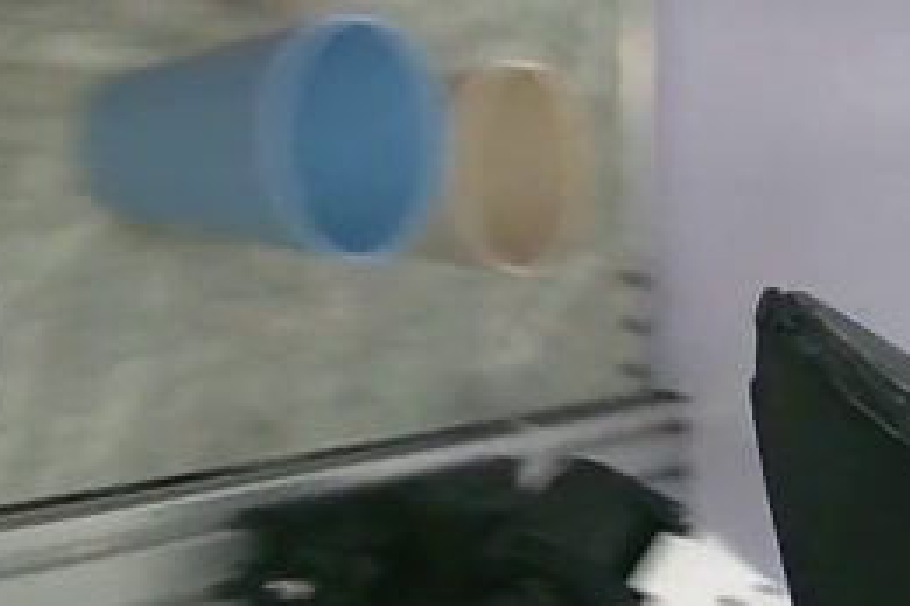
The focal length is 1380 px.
[INFO] far object the beige cup @ (523, 159) vs the blue cup @ (253, 120): The beige cup.
[INFO] the blue cup @ (253, 120) width across: 0.071 meters.
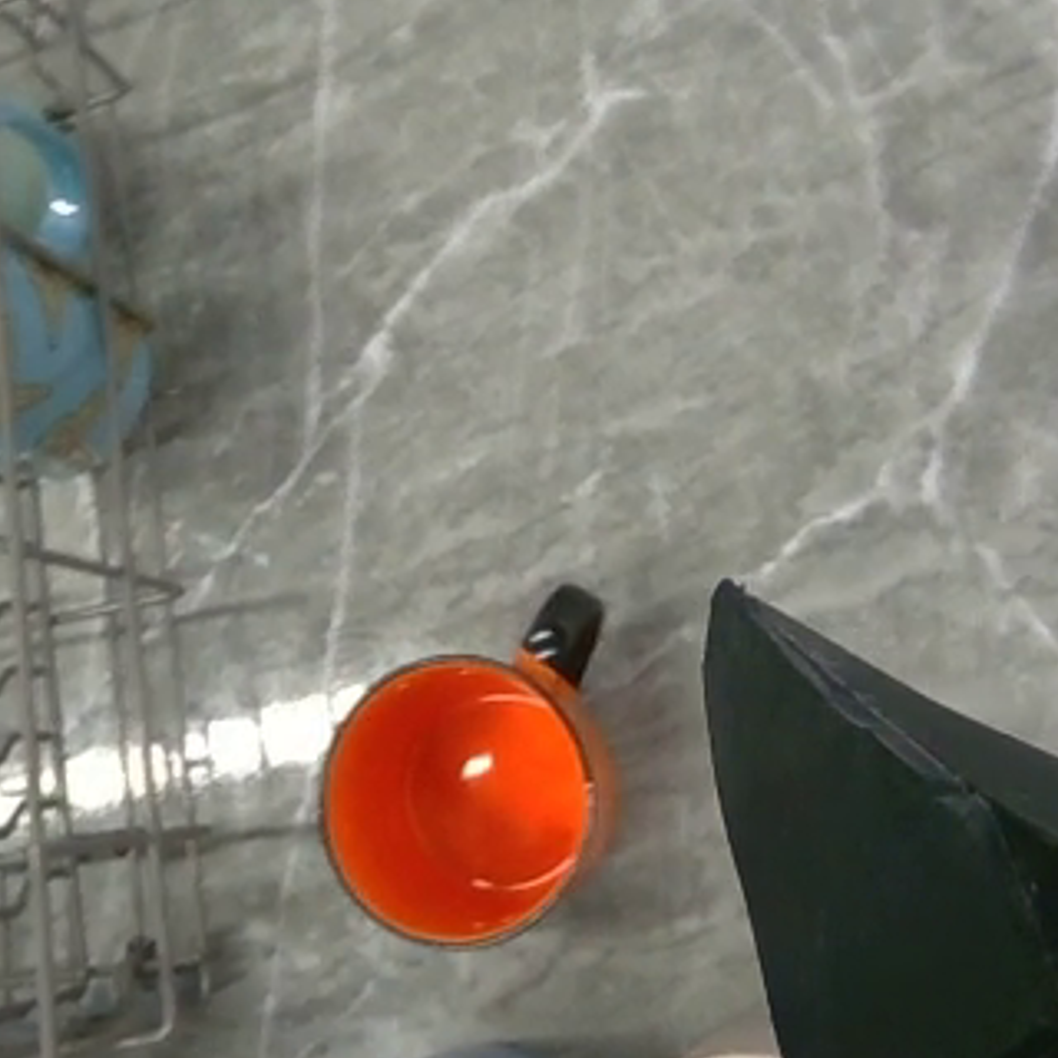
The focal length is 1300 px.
[INFO] the orange mug width across: 0.093 meters.
